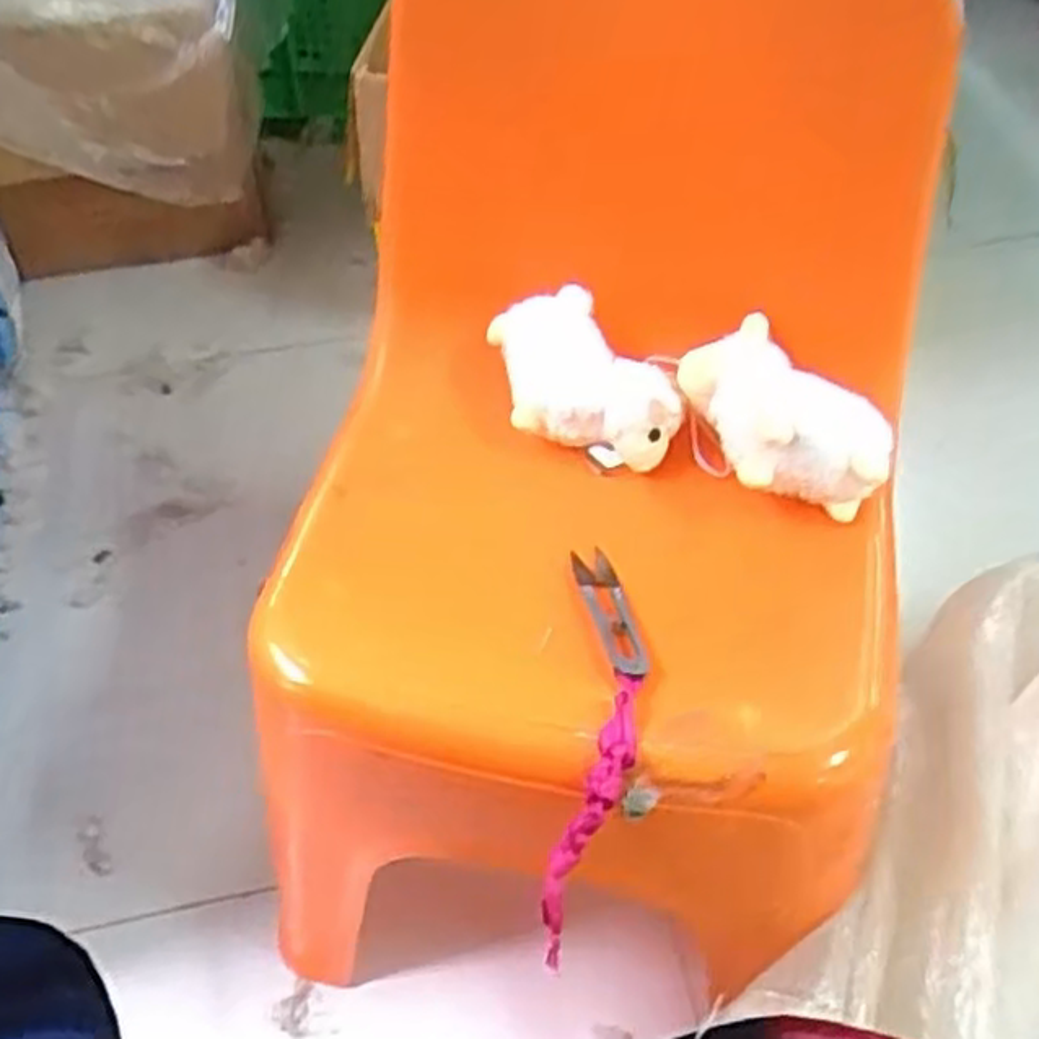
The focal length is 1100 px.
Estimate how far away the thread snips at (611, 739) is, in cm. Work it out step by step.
Edge pixels: (588, 564), (555, 969)
Actual size ≈ 19.9 cm
Apparent size = sqrt((588 - 555)^2 + (969 - 564)^2) = 406 px
Distance from the camera = focal length * actual size / apparent size = 1100 * 19.9 / 406 = 53.9 cm
